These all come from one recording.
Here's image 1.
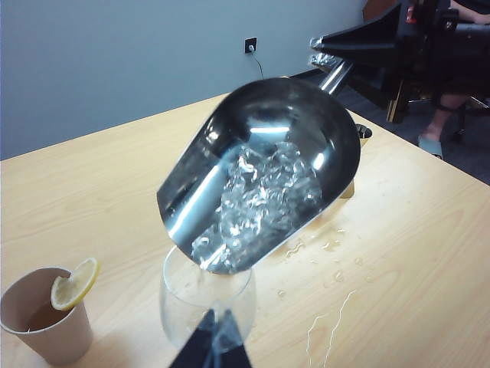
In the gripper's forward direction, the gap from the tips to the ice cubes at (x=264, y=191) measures 16 cm.
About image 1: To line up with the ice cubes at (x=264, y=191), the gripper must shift right.
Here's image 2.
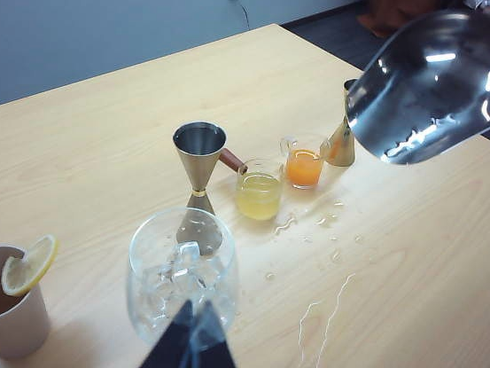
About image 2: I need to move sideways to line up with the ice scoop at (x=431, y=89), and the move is 15 cm right.
